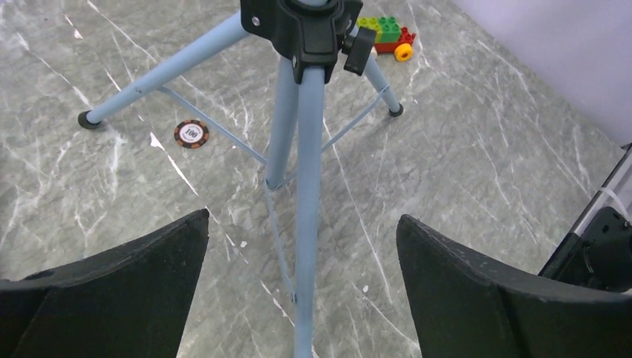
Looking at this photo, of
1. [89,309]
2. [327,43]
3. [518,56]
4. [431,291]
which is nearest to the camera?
[89,309]

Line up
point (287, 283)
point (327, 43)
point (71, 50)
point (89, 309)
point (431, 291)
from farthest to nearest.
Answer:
1. point (71, 50)
2. point (287, 283)
3. point (327, 43)
4. point (431, 291)
5. point (89, 309)

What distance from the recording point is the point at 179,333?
119 mm

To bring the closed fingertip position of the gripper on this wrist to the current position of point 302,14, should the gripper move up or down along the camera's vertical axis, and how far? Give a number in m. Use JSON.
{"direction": "up", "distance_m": 0.095}

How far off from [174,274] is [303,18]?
123 millimetres

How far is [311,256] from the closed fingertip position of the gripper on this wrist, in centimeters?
5.4

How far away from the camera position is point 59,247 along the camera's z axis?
12.24 inches

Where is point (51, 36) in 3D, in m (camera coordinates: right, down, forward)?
(-0.340, -0.186, 0.409)

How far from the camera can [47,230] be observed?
0.32 meters

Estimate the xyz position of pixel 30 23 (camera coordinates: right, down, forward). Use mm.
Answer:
(-367, -203, 410)

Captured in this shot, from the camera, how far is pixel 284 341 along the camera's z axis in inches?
12.46

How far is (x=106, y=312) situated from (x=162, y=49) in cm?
44.5

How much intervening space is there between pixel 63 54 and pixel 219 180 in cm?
26.2

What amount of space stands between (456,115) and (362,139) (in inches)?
6.64

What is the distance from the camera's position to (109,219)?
0.33 m

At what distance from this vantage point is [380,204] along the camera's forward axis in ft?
1.32

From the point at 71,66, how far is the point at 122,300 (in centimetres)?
44.1

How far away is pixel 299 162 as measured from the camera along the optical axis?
7.06 inches

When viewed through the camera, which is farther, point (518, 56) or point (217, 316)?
point (518, 56)

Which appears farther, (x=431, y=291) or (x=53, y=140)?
(x=53, y=140)

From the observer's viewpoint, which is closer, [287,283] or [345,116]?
[287,283]

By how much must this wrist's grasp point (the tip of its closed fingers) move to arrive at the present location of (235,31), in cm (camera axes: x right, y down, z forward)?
(-4.0, -10.4, 3.7)

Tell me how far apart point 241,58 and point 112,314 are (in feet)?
1.42

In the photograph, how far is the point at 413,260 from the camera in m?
0.12

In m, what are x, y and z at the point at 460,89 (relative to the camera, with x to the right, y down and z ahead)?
(0.235, -0.148, 0.519)

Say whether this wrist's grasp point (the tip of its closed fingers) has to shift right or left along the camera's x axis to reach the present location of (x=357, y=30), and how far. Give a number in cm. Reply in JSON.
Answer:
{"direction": "right", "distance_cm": 2.8}

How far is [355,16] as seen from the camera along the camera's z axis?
0.17m
